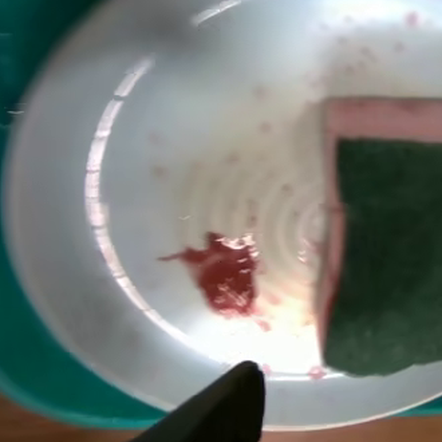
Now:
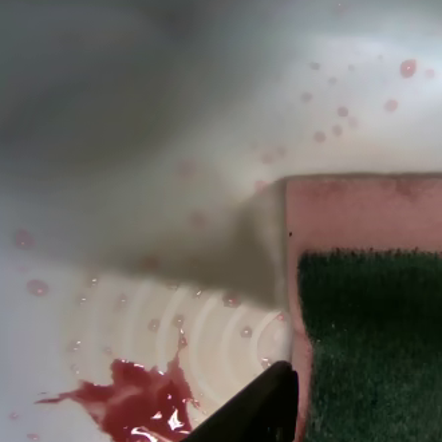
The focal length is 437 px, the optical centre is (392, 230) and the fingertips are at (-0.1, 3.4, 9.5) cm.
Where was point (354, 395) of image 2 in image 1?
[370, 249]
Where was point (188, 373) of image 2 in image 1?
[256, 246]
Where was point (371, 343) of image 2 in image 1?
[382, 206]
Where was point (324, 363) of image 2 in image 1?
[351, 225]
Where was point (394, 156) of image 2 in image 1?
[403, 85]
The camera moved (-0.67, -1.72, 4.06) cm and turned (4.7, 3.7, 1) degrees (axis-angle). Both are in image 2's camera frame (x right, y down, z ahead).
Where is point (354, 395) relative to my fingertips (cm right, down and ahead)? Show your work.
Match in image 1: (370, 249)
Lens distortion: small
Corrected for the turn = (370, 249) rotated by (-4.7, -3.7, -1) degrees = (342, 286)
Disparity in y = 286 - 395 = -109 px
Pixels from centre = 286 - 230 = 56 px
Depth = (focal length * move down - pixels from centre * move ahead) / disparity = (437 * (-1.72) - 56 * 4.06) / (-109) = (-751.64 - 227.36) / (-109) = -979 / (-109) = 9.0 cm
Right of the camera = (x - centre x) * depth / focal length = (354 - 392) * 9.0 / 437 = -0.8 cm
Down from the camera = (y - centre y) * depth / focal length = (395 - 230) * 9.0 / 437 = 3.4 cm
From the fingertips = (right, down, depth) - fingertips = (-0.8, 3.4, 9.0) - (-0.1, 3.4, 9.5) = (-0.7, 0.0, -0.5) cm
Would the fingertips close on that exact spot? yes
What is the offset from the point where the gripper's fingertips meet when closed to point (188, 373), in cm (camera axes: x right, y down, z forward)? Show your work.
Match in image 1: (256, 246)
Lens distortion: small
Corrected for the turn = (256, 246) rotated by (-4.7, -3.7, -1) degrees = (224, 286)
Disparity in y = 286 - 373 = -87 px
Pixels from centre = 286 - 230 = 56 px
Depth = (focal length * move down - pixels from centre * move ahead) / disparity = (437 * (-1.72) - 56 * 4.06) / (-87) = (-751.64 - 227.36) / (-87) = -979 / (-87) = 11.3 cm
Right of the camera = (x - centre x) * depth / focal length = (188 - 392) * 11.3 / 437 = -5.3 cm
Down from the camera = (y - centre y) * depth / focal length = (373 - 230) * 11.3 / 437 = 3.7 cm
From the fingertips = (right, down, depth) - fingertips = (-5.3, 3.7, 11.3) - (-0.1, 3.4, 9.5) = (-5.2, 0.3, 1.8) cm
Would the fingertips close on that exact spot? no
